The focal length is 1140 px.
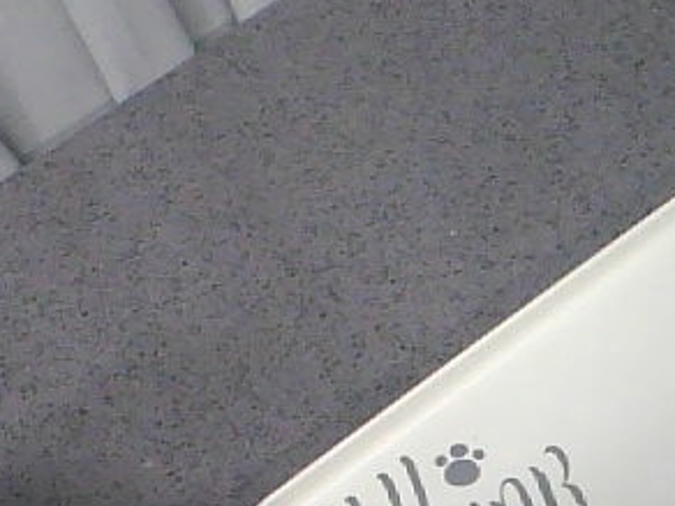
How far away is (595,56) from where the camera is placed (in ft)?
1.946

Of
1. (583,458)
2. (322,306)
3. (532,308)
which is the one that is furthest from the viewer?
(322,306)

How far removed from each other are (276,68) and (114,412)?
220 mm

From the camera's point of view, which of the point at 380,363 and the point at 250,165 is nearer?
the point at 380,363

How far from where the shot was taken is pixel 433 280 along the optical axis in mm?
540

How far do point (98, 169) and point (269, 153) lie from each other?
10.0 cm

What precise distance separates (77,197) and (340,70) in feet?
0.526

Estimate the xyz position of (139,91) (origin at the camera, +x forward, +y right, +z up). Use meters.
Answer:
(0.665, -0.114, 0.093)

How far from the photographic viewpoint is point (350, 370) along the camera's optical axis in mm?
523

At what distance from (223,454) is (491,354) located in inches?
5.08

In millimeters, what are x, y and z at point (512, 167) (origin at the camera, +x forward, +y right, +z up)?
(566, 85, 42)

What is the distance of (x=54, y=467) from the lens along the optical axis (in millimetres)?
536

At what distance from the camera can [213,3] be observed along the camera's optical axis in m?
0.666

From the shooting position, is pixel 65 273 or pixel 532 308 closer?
pixel 532 308

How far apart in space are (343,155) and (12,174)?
196mm

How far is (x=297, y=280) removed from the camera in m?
0.561

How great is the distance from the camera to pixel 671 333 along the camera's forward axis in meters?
0.489

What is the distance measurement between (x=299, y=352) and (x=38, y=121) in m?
0.228

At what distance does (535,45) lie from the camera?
1.995 ft

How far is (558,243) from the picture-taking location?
0.533 meters

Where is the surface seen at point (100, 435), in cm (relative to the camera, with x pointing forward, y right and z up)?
(54.0, -11.3, -8.7)

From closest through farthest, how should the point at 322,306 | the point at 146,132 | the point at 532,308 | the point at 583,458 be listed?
the point at 583,458, the point at 532,308, the point at 322,306, the point at 146,132

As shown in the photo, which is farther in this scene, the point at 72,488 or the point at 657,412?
the point at 72,488
